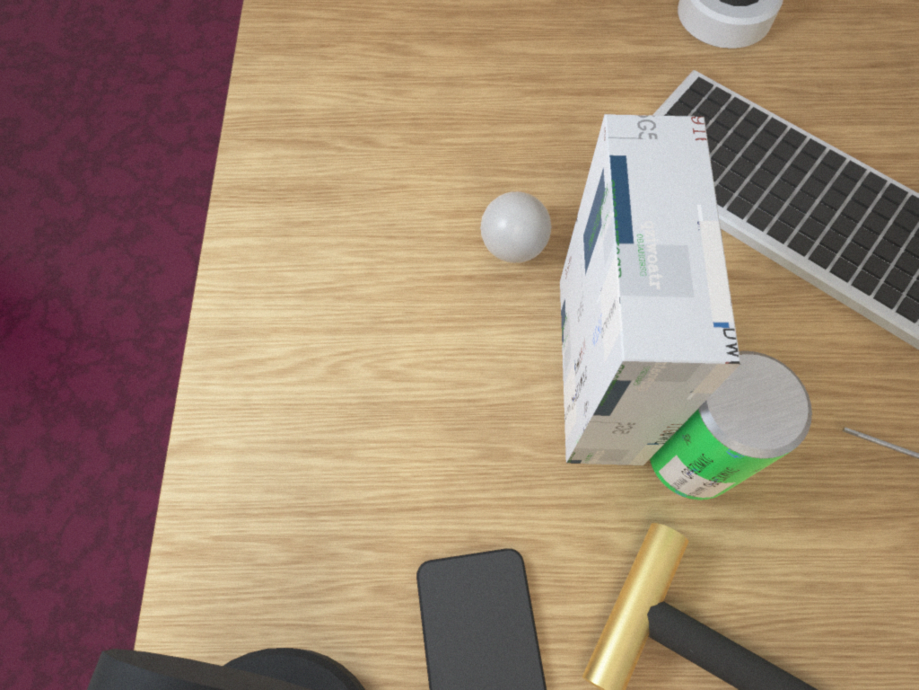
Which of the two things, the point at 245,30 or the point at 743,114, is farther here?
the point at 245,30

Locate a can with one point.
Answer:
(736, 429)

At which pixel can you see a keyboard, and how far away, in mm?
[809, 206], 581 mm

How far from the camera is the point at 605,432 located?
43.6cm

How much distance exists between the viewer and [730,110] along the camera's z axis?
2.046 feet

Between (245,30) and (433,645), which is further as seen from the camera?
(245,30)

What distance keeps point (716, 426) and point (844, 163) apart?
1.144ft

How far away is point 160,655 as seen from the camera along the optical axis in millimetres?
314

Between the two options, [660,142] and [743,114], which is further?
[743,114]

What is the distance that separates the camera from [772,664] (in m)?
0.435

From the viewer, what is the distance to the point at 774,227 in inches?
22.51

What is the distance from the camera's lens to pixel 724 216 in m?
0.580

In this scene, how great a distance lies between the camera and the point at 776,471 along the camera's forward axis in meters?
0.505

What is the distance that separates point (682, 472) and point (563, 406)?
0.339 ft

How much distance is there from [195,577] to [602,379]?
311 mm

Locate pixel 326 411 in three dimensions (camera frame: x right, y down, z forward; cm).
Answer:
(-10.1, 5.1, 52.4)

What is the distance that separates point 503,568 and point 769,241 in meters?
0.342

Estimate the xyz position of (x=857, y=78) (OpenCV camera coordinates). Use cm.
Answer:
(38.1, -25.4, 66.1)

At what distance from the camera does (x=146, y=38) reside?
1.855m
